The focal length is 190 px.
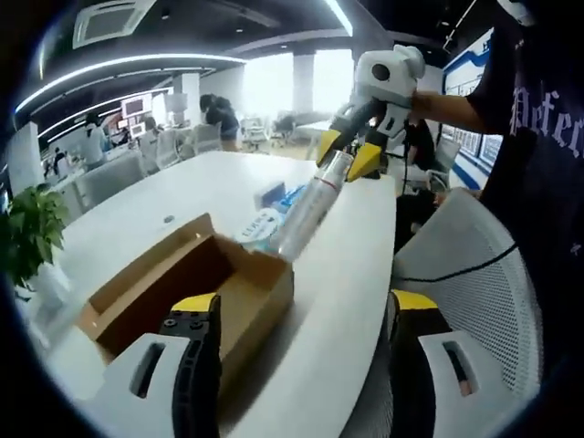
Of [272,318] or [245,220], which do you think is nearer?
[272,318]

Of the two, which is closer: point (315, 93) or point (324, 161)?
point (324, 161)

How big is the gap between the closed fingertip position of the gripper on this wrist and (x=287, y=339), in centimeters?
17.7

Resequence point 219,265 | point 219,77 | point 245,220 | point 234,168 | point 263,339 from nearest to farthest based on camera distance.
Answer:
point 263,339 → point 219,265 → point 245,220 → point 234,168 → point 219,77

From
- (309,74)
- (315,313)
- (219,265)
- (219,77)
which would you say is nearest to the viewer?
(315,313)

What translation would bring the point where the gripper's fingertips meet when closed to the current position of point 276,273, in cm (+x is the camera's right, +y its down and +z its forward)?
(-3.4, 4.1, 15.3)

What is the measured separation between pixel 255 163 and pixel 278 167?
0.136 metres

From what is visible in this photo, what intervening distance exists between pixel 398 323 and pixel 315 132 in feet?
7.958

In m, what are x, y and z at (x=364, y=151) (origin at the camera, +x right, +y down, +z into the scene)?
(0.065, -0.061, 0.182)

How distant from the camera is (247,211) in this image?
0.537 meters

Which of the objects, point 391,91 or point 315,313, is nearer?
point 391,91

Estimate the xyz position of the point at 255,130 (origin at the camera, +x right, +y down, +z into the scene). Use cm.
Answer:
(-100.1, -181.4, 393.6)

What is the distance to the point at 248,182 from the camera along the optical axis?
2.360ft

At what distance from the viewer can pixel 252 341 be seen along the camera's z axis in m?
0.185

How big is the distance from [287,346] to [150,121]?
339.6 centimetres

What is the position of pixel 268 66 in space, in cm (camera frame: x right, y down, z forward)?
(-86.4, -399.3, 414.6)

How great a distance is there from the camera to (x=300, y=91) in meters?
4.310

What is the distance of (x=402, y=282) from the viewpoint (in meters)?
0.303

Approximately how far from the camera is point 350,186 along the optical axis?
2.288 feet

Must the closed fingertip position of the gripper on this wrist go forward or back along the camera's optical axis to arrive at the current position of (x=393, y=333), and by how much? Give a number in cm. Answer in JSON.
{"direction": "back", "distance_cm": 4.4}

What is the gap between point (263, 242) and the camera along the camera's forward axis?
1.097ft

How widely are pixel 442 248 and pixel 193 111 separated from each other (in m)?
6.550

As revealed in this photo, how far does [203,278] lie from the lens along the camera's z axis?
285 millimetres

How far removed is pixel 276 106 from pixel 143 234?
16.676ft

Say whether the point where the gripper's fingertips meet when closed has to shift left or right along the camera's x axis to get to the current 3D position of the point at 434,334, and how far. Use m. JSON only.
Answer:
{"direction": "right", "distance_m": 0.060}

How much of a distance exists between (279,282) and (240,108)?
5772 mm

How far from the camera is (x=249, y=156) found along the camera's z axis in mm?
1048
